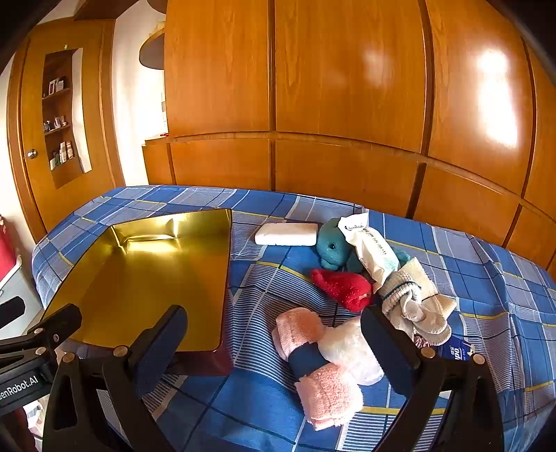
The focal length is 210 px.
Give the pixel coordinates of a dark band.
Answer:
(306, 360)

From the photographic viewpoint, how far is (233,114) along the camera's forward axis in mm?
499

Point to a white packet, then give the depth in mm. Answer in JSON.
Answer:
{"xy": [372, 243], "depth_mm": 261}

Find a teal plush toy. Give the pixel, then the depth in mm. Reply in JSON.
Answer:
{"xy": [332, 247], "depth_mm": 312}

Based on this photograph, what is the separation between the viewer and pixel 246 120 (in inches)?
19.65

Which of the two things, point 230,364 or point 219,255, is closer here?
point 230,364

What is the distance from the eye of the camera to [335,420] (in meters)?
0.12

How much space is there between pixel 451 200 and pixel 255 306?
54.0 centimetres

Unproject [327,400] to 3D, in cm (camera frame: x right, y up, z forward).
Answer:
(4.2, -12.2, 12.9)

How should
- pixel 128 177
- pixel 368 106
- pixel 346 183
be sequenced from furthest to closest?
pixel 128 177 → pixel 346 183 → pixel 368 106

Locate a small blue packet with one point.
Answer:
(457, 351)

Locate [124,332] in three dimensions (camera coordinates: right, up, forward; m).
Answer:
(-0.194, -0.117, 0.212)

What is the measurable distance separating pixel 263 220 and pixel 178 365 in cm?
32.2

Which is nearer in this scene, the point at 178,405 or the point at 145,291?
the point at 178,405

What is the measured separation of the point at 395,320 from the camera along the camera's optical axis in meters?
0.20

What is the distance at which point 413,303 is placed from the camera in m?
0.20

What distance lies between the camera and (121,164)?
1.49 meters

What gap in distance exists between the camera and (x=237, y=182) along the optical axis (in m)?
0.61

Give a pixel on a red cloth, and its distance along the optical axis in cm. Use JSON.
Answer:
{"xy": [344, 285], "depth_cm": 24.5}

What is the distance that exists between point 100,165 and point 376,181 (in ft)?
6.54

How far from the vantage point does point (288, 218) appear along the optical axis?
17.23 inches

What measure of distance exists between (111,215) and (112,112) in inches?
61.19
